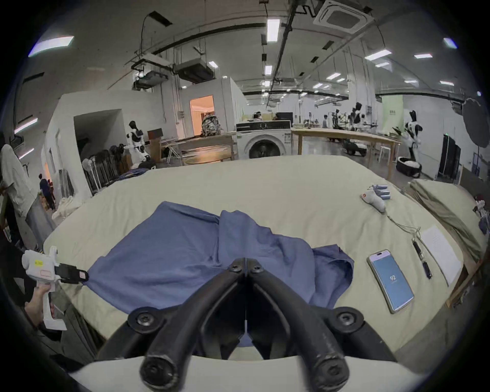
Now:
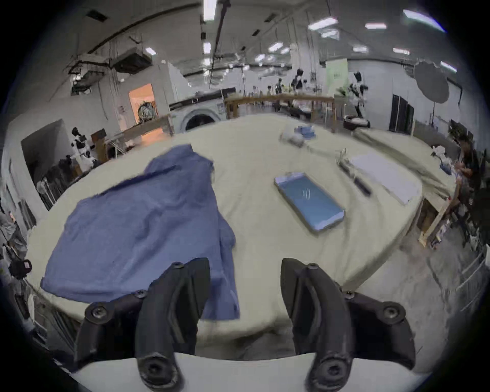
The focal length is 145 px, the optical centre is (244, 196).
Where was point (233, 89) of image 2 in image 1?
[291, 115]
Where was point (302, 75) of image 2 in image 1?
[360, 110]
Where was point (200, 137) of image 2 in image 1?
[276, 173]
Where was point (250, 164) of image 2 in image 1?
[343, 231]
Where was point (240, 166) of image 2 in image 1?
[334, 231]
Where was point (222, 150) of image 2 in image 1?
[309, 201]
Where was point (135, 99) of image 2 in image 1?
[195, 108]
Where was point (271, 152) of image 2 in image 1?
[359, 217]
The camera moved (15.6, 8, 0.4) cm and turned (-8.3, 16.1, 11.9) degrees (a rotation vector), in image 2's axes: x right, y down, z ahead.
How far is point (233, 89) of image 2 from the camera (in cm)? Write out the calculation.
Match in image 1: (291, 115)
Lens distortion: too large to triangulate
Depth ≈ 648.1 cm
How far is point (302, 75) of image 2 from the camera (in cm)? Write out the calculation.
Match in image 1: (360, 110)
Lens distortion: too large to triangulate
Depth ≈ 297.5 cm
